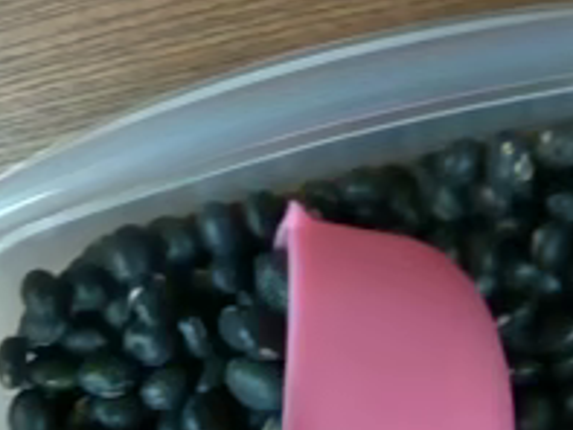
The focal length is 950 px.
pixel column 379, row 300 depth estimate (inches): 5.7
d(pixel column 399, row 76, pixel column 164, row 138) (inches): 1.4
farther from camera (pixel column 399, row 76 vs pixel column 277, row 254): pixel column 277, row 254
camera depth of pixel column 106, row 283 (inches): 6.4
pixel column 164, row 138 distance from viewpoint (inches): 5.5
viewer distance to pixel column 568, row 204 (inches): 6.2
